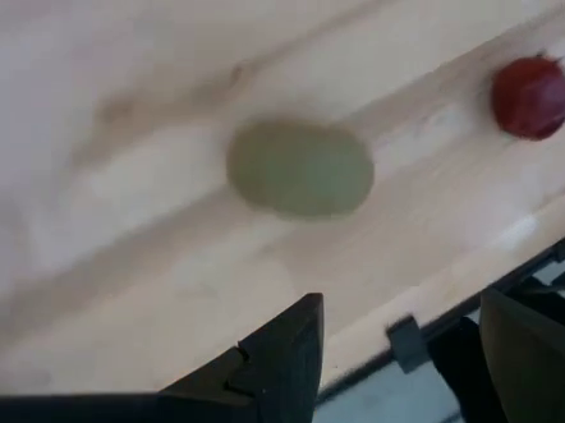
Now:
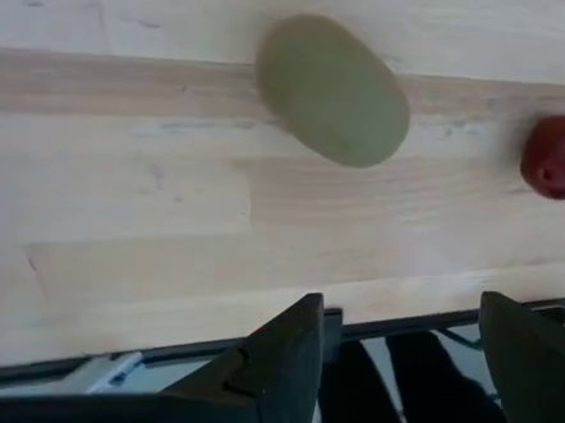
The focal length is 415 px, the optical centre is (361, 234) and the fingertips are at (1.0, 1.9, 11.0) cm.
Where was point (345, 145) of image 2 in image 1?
[326, 205]
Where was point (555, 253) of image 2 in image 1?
out of view
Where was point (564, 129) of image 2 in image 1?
[517, 77]
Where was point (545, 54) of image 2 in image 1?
[466, 21]
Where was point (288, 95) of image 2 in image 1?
[261, 196]
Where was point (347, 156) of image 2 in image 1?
[334, 209]
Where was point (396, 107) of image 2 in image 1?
[352, 152]
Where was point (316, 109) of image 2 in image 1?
[287, 194]
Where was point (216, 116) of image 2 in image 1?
[225, 230]
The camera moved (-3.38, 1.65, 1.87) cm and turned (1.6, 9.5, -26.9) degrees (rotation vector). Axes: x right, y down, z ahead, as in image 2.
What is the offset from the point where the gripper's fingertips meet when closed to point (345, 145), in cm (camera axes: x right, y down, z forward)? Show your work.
Match in image 1: (326, 205)
Lens distortion: small
Without the rotation = (326, 205) rotated by (-1.6, -9.5, 26.9) degrees = (273, 187)
Disparity in x = 273 − 345 = -72 px
Pixels from centre = 273 − 361 = -88 px
Depth = (focal length × move right − pixels from centre × move ahead) ÷ disparity = (415 × (-3.38) − (-88) × 1.87) ÷ (-72) = (-1402.7 − (-164.56)) ÷ (-72) = -1238.14 ÷ (-72) = 17.2 cm
Right of the camera = (x − centre x) × depth ÷ focal length = (345 − 361) × 17.2 ÷ 415 = -0.7 cm
Down from the camera = (y − centre y) × depth ÷ focal length = (145 − 234) × 17.2 ÷ 415 = -3.7 cm
From the fingertips = (right, down, depth) − fingertips = (-0.7, -3.7, 17.2) − (1.0, 1.9, 11.0) = (-1.7, -5.6, 6.2) cm
Between the fingers? no
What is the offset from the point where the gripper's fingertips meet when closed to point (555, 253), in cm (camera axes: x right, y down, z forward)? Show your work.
Match in image 1: out of view, so can't triangulate
Depth ≈ 33.5 cm
Right of the camera = (x − centre x) × depth ÷ focal length = (555 − 361) × 33.5 ÷ 415 = 15.7 cm
Down from the camera = (y − centre y) × depth ÷ focal length = (253 − 234) × 33.5 ÷ 415 = 1.5 cm
From the fingertips = (right, down, depth) − fingertips = (15.7, 1.5, 33.5) − (1.0, 1.9, 11.0) = (14.7, -0.4, 22.5) cm
Between the fingers? no
